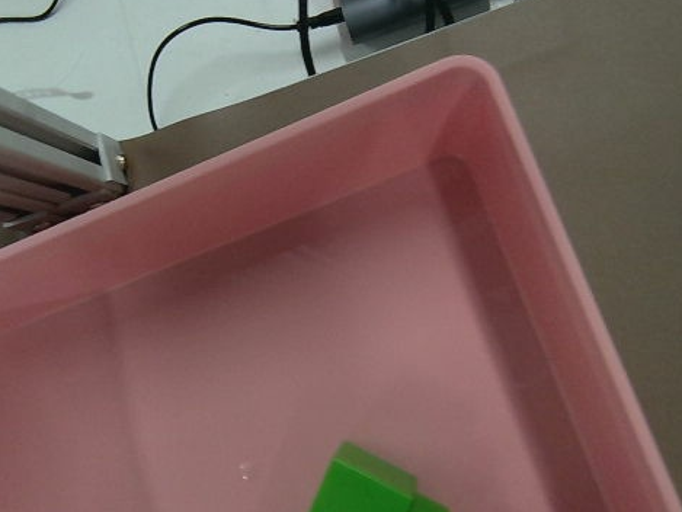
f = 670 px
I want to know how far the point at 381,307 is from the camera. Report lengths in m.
0.326

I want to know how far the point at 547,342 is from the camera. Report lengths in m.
0.309

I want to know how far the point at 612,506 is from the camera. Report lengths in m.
0.302

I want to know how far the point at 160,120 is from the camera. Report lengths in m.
0.469

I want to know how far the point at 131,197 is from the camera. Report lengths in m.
0.245

